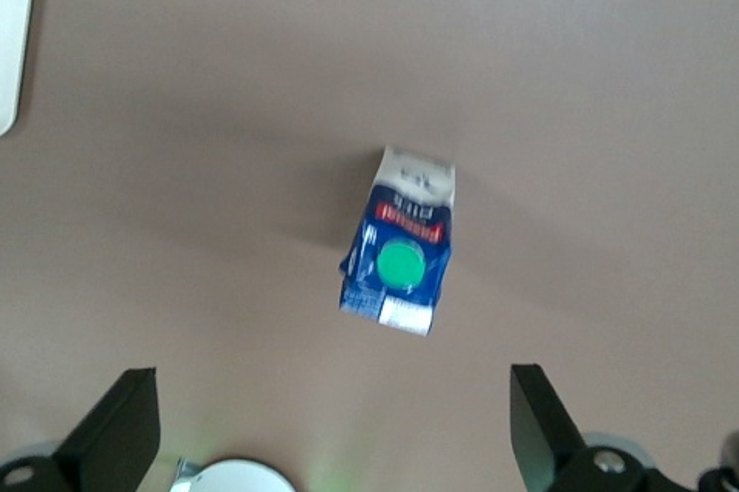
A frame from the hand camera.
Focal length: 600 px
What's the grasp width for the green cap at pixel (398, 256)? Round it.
4 centimeters.
